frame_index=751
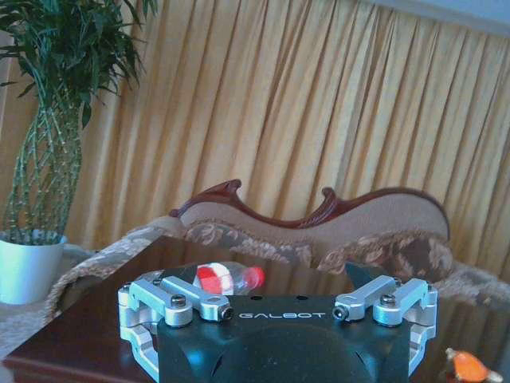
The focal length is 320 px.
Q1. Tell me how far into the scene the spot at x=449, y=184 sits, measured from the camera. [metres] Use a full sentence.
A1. From the lens, the spot at x=449, y=184 is about 2.44 meters away.

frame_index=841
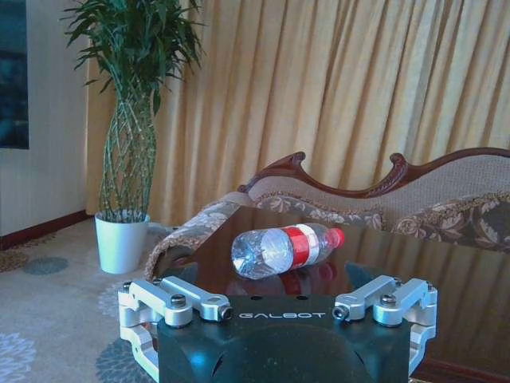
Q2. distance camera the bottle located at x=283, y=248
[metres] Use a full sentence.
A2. In camera coordinates, the bottle located at x=283, y=248 has a depth of 0.42 meters.

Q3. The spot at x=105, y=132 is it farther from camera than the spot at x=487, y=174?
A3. yes

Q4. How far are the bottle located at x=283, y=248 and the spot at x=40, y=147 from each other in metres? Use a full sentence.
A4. The 3D distance between the bottle located at x=283, y=248 and the spot at x=40, y=147 comes to 2.39 meters.

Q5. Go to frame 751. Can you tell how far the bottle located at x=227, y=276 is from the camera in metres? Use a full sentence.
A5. From where the picture was taken, the bottle located at x=227, y=276 is about 0.42 meters away.

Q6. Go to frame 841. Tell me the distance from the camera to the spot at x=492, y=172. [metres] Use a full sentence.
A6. As far as I can tell, the spot at x=492, y=172 is 1.69 meters from the camera.

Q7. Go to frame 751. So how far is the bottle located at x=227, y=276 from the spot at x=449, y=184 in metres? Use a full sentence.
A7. Taking depth into account, the bottle located at x=227, y=276 and the spot at x=449, y=184 are 2.56 meters apart.

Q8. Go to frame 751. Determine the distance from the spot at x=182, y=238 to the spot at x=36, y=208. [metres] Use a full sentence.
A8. A straight line from the spot at x=182, y=238 to the spot at x=36, y=208 would be 0.97 meters long.

